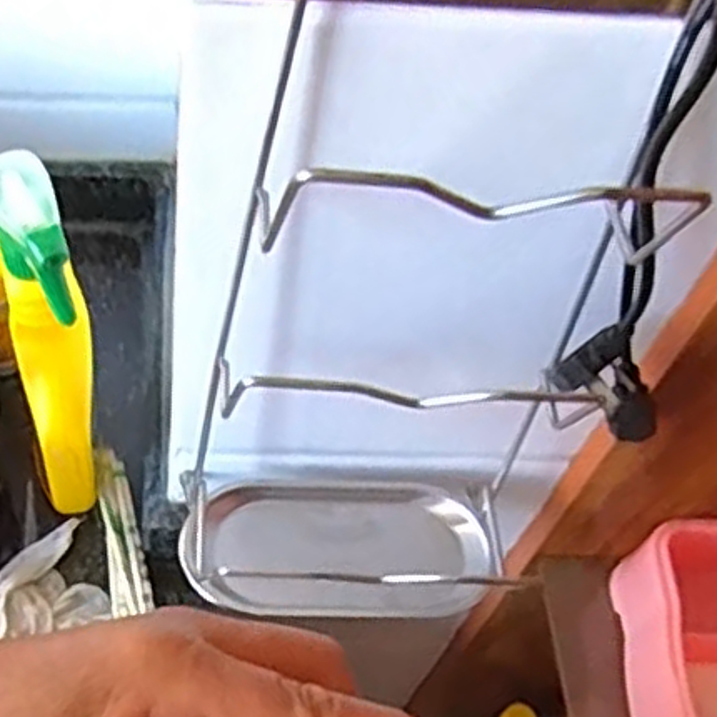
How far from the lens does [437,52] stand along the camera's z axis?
39.9 cm

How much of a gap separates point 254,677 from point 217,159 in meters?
0.244

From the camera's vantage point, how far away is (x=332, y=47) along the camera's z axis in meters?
0.390

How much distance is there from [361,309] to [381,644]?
485mm

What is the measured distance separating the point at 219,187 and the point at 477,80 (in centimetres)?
11.5

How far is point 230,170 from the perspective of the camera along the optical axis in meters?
0.439

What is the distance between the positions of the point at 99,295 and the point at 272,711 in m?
0.602

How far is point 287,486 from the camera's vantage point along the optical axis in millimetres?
615

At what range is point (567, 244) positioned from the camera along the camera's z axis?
0.475 metres

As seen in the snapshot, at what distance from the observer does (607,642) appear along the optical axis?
2.223ft

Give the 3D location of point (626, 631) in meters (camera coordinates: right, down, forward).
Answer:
(0.171, 0.178, 0.667)

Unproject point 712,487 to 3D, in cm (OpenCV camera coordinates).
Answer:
(20.8, 8.0, 63.4)

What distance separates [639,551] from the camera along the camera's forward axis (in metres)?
0.668

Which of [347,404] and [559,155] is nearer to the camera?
[559,155]

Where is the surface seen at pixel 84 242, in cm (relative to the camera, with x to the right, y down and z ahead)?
(-23.0, -9.5, 83.7)

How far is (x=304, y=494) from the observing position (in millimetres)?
616

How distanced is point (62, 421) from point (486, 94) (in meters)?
0.332

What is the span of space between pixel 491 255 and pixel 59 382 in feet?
0.913

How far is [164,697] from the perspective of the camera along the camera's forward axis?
250 mm
